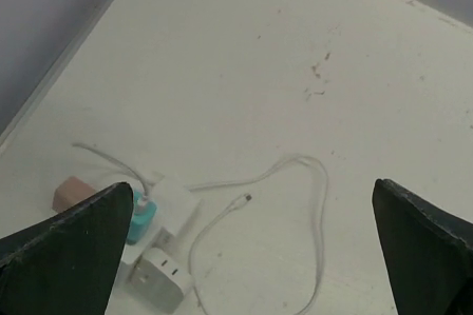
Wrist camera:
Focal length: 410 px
Say whether the arm needs to shift left or right to align with the teal plug.
My answer: left.
Along the gripper's pointing direction, how far is the fingertip plane from the teal plug? [cm]
Close to 9 cm.
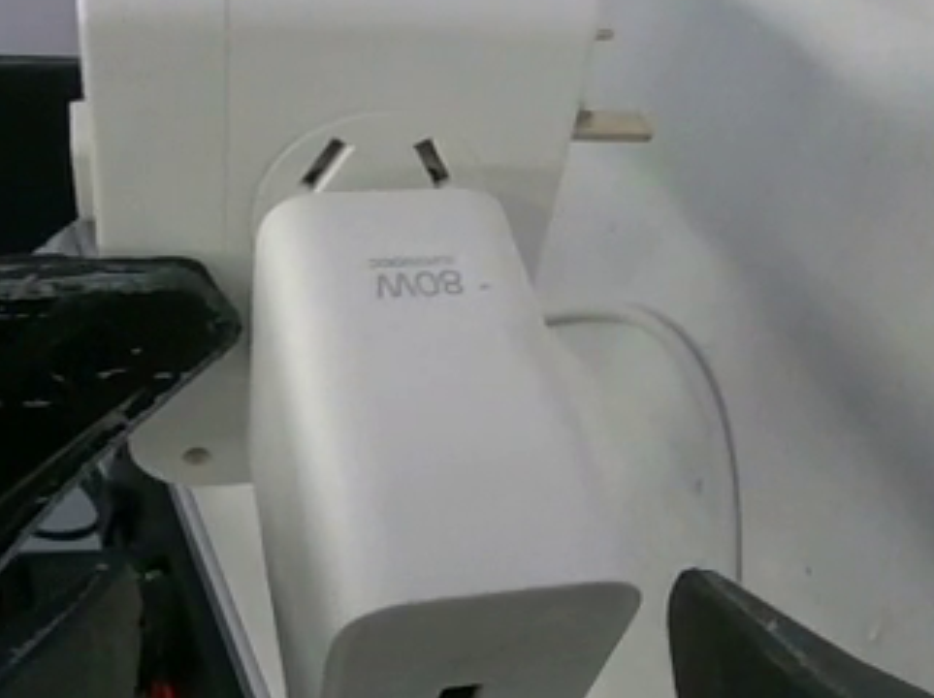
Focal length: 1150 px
Along the gripper's pointing direction, how far is the fingertip plane from the white plug block near (x=336, y=4)? [cm]
Close to 4 cm.
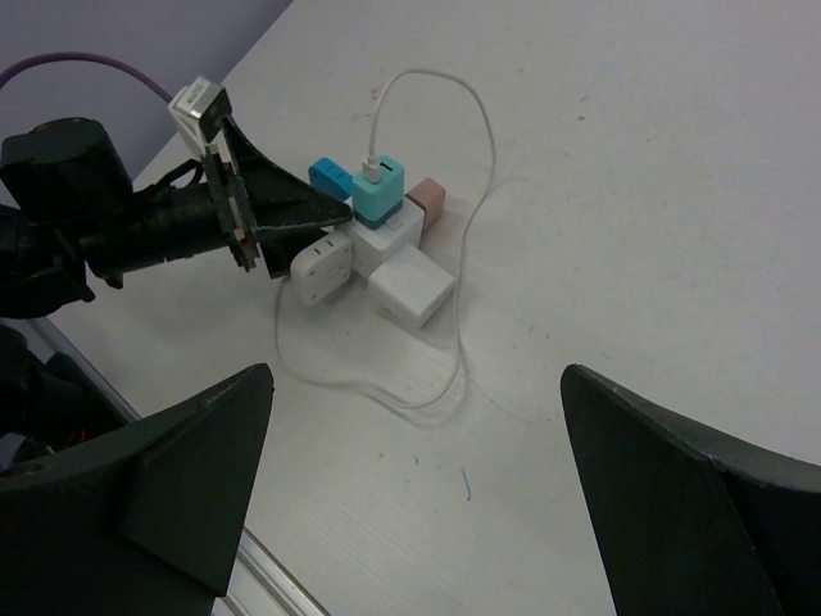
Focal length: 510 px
Along the gripper's pointing direction, how far is the fingertip plane from the teal charger near (x=377, y=202)? [cm]
Close to 24 cm.
